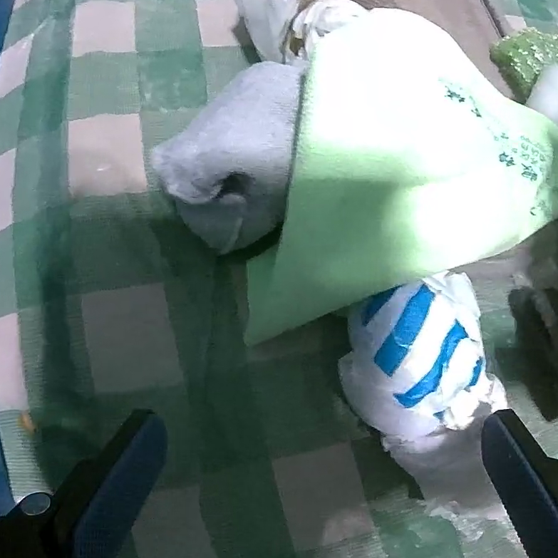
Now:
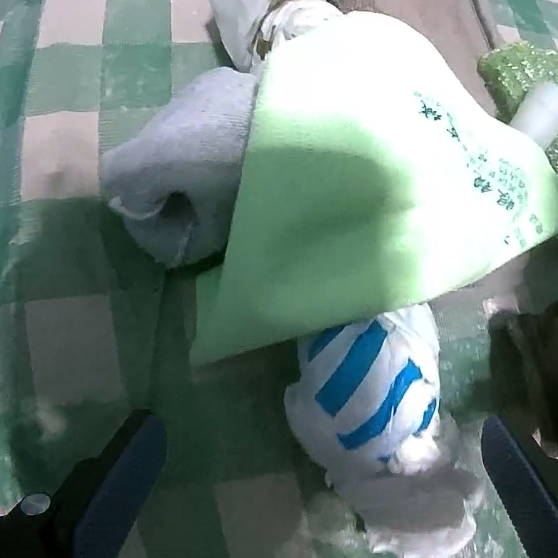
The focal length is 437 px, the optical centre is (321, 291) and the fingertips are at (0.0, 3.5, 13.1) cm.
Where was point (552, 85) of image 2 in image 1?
out of view
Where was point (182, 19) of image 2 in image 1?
[209, 25]
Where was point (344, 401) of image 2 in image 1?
[399, 361]
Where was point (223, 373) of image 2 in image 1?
[278, 349]
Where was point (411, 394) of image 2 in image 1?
[460, 352]
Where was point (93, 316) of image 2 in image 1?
[148, 304]
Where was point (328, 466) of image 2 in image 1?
[384, 429]
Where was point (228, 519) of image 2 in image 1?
[286, 494]
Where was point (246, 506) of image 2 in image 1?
[303, 479]
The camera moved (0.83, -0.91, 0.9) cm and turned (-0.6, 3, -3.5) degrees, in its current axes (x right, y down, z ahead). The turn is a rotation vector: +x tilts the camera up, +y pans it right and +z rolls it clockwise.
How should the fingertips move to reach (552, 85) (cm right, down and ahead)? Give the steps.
Match in image 1: out of view, so can't triangulate
Depth ≈ 15.1 cm
Right of the camera ≈ 9.8 cm
Down from the camera ≈ -8.7 cm
Offset = (right, down, depth) - fingertips = (9.8, -8.7, 15.1) - (0.0, 3.5, 13.1) = (9.8, -12.2, 2.0) cm
If I closed now, would that point be between the fingertips? no
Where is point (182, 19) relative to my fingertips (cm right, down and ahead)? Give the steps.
Match in image 1: (209, 25)
Lens distortion: too large to triangulate
Depth ≈ 15.8 cm
Right of the camera ≈ -6.1 cm
Down from the camera ≈ -12.0 cm
Offset = (right, down, depth) - fingertips = (-6.1, -12.0, 15.8) - (0.0, 3.5, 13.1) = (-6.1, -15.5, 2.7) cm
If I closed now, would that point be between the fingertips? no
